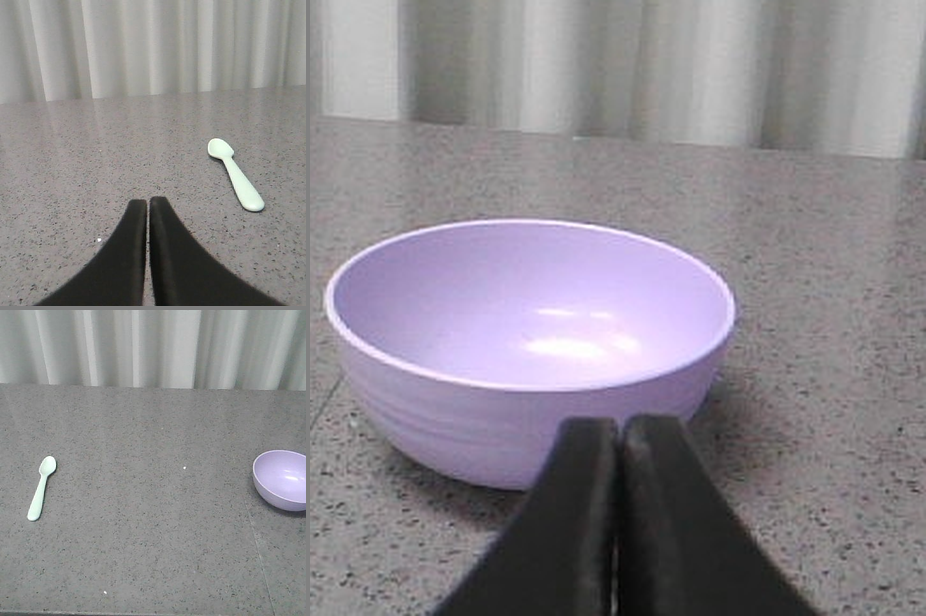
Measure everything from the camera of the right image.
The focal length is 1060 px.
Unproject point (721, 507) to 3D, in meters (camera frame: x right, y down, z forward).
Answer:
(0.009, 0.018, 0.097)

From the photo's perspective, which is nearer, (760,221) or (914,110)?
(760,221)

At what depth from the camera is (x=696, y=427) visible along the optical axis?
1.298 feet

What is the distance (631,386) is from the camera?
0.302 metres

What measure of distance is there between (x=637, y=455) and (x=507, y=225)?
30.9 centimetres

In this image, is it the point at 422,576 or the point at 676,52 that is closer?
the point at 422,576

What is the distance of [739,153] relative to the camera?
29.29 inches

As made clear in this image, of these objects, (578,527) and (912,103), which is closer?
(578,527)

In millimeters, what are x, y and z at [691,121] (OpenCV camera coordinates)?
(54, -136, 767)

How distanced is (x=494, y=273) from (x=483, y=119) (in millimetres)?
402

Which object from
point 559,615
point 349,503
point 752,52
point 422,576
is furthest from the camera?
point 752,52

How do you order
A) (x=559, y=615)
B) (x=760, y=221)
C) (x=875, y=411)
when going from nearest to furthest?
(x=559, y=615) → (x=875, y=411) → (x=760, y=221)

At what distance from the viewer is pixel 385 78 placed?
0.751 m

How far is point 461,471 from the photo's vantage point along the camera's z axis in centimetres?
32.5

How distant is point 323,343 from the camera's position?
43.8 centimetres

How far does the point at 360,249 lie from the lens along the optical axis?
536 millimetres

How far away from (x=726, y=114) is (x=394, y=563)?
1.669ft

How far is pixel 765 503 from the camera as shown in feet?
1.164

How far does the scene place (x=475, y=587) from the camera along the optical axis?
0.084 meters

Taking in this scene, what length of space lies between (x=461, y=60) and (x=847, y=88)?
0.285 metres

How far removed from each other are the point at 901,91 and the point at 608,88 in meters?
0.210

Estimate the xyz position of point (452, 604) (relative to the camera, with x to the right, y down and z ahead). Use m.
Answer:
(-0.012, 0.022, 0.081)

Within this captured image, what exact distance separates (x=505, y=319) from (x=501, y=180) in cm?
25.9
